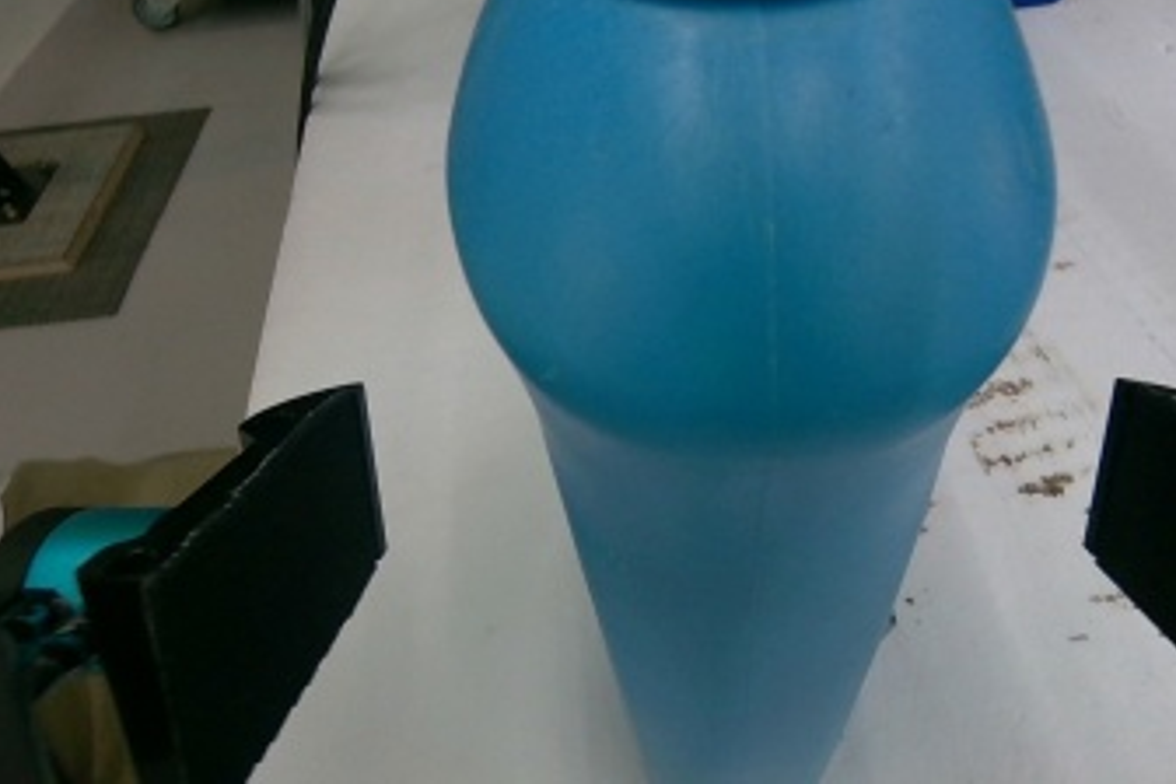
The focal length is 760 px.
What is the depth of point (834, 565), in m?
0.070
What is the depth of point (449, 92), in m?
0.367
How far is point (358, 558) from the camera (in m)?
0.092
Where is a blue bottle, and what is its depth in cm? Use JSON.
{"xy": [750, 166], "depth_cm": 4.8}
